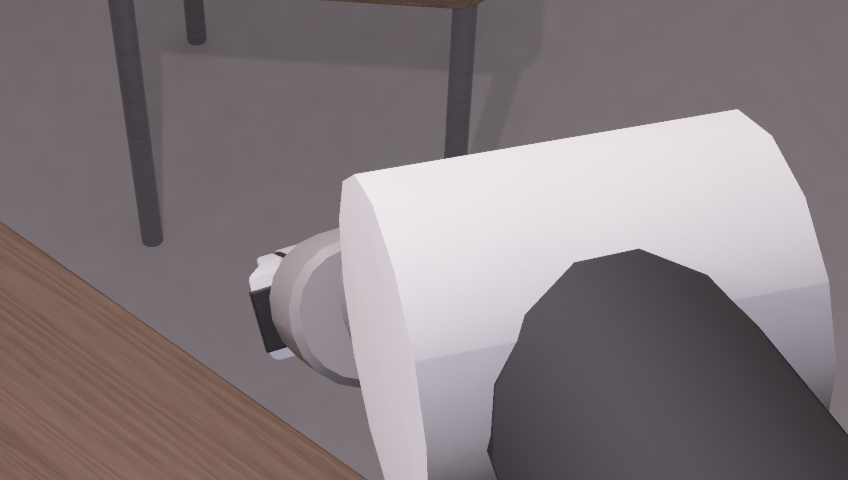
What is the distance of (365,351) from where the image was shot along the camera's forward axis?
1.310 feet

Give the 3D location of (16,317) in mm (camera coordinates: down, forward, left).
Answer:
(45, 1002, 236)

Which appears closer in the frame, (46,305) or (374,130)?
(46,305)

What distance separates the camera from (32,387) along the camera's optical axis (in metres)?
0.970

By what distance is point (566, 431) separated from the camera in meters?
0.315

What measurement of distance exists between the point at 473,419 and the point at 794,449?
75 mm

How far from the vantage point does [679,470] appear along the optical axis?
11.41 inches

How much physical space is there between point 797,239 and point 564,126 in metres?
2.018

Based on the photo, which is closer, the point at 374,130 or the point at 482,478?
the point at 482,478

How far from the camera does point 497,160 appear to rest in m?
0.371

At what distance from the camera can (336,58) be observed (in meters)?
2.441

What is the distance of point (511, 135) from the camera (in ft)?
7.712

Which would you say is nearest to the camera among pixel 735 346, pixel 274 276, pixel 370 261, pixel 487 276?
pixel 735 346

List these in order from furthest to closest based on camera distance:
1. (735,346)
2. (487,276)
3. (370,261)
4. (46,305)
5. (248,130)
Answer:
(248,130), (46,305), (370,261), (487,276), (735,346)

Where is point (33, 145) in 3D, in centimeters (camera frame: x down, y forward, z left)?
(-12.6, 231.1, 52.2)

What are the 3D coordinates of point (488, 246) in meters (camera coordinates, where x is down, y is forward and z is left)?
(0.001, 0.348, -0.013)

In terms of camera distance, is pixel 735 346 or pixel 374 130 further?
pixel 374 130

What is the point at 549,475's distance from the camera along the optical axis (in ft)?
1.030

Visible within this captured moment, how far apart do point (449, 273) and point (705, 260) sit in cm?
5.3

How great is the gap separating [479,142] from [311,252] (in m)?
1.836

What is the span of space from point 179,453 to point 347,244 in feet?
1.870

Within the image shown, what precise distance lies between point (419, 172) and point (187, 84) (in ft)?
6.777

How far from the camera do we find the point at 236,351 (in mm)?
2094
